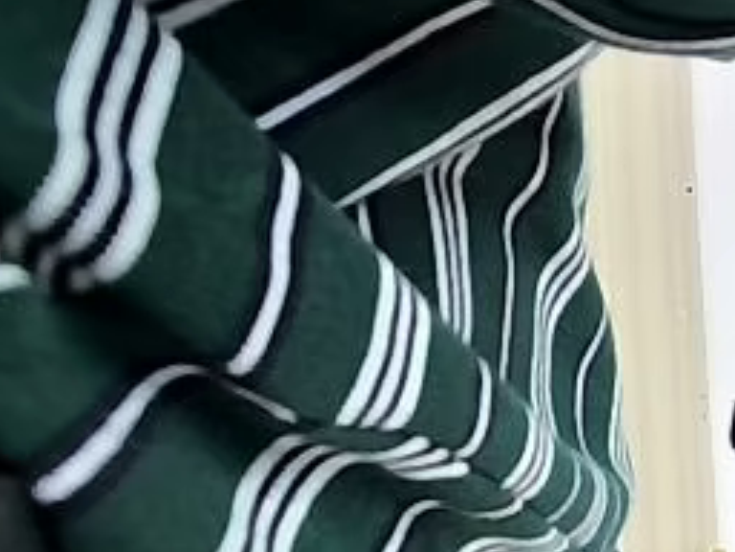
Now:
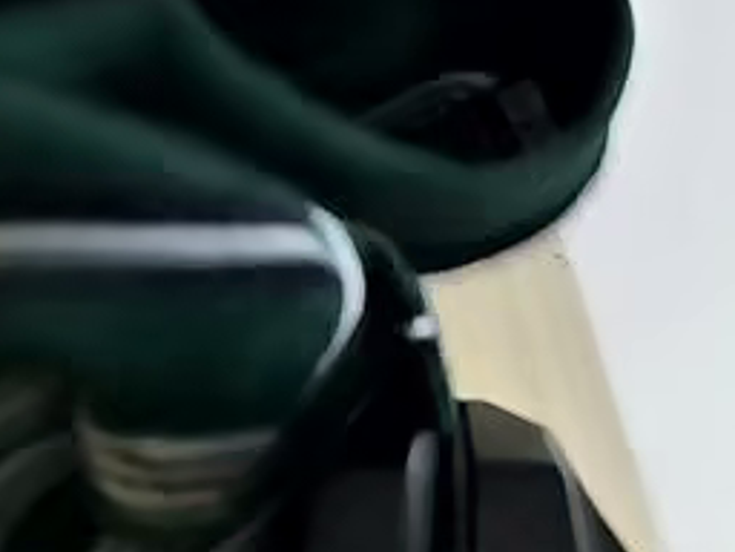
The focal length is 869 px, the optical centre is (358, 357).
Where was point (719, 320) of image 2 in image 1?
out of view
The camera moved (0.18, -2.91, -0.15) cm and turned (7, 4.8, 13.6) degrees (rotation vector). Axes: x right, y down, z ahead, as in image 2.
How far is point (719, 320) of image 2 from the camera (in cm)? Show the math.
In image 1: out of view, so can't triangulate
Depth ≈ 62.5 cm
